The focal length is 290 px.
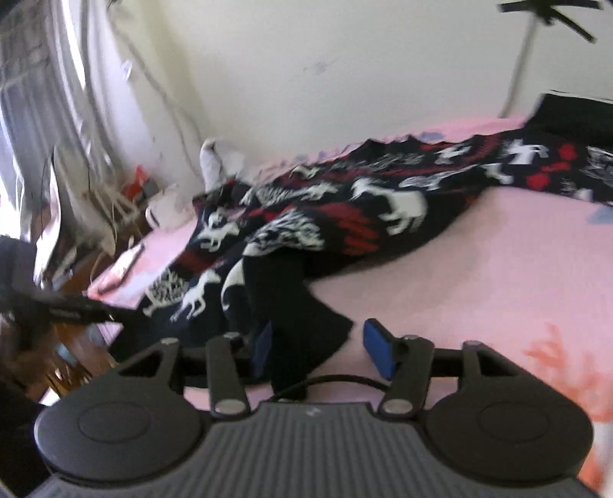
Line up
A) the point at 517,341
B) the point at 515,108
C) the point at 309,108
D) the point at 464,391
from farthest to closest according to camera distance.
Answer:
the point at 309,108 > the point at 515,108 > the point at 517,341 > the point at 464,391

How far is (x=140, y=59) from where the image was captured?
26.71 inches

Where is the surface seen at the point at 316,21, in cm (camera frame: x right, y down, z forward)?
(0.3, -53.1, 46.5)

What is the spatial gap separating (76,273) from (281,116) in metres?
0.772

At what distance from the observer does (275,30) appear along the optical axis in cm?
51.9

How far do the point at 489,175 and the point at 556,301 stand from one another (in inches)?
7.44

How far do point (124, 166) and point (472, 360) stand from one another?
1.398 m

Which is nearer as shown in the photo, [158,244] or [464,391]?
[464,391]

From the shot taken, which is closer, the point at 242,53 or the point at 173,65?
the point at 242,53

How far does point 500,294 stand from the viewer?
156mm

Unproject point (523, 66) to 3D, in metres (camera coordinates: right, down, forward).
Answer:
(0.386, -0.361, 0.325)

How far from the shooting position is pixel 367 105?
0.564 metres

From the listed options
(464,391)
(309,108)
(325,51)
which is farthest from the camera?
(309,108)

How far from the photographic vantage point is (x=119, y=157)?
1.016 m

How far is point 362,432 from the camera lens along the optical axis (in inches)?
1.92

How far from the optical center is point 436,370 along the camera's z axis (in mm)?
89

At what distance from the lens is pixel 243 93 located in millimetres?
694

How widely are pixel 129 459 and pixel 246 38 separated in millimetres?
829

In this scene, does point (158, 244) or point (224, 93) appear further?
point (224, 93)

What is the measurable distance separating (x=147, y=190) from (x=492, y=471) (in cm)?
114.3

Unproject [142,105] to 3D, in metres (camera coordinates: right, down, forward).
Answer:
(-0.606, -0.548, 0.753)

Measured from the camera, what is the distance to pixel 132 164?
98.3 centimetres

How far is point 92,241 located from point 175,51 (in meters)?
0.724
